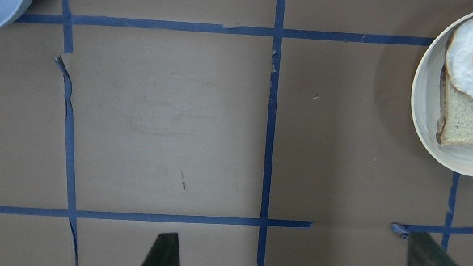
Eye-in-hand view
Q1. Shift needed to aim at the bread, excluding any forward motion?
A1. Jog 232 mm right and 11 mm up.

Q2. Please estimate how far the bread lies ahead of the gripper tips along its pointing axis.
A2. Close to 286 mm.

